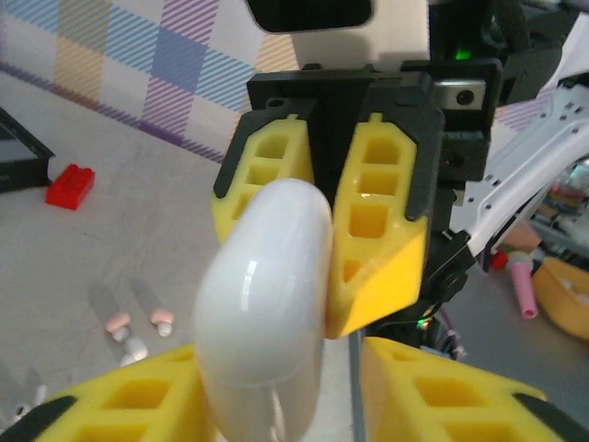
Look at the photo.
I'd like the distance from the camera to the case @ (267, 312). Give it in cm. 6 cm
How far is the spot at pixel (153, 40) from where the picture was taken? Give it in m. 0.64 m
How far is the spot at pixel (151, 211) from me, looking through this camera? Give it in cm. 47 cm
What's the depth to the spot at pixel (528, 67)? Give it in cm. 20 cm
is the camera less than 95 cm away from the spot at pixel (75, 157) yes
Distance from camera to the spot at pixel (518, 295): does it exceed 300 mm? yes
